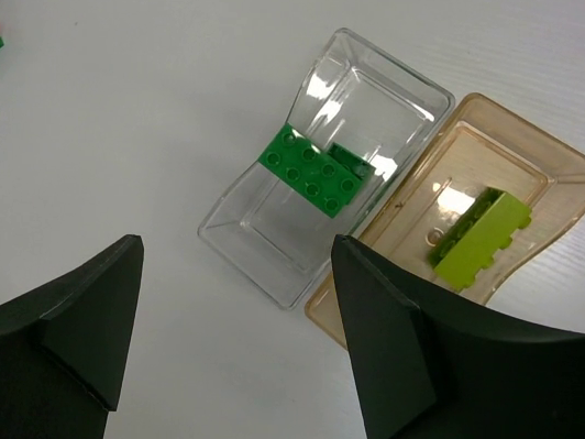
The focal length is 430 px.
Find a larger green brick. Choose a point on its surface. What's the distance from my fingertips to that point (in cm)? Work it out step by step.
Where the fingertips would meet: at (236, 246), depth ≈ 14.9 cm
Larger green brick: at (482, 232), depth ≈ 25.5 cm
Ahead = object depth - fingertip depth = 25.5 - 14.9 = 10.6 cm
Right of the fingertips ≈ 14.4 cm
Down from the fingertips ≈ 0.8 cm
Distance = √(ahead² + right² + down²) = √(10.6² + 14.4² + 0.8²) = 17.9 cm
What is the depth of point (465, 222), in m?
0.28
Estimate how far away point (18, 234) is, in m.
0.42
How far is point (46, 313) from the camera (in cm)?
8.2
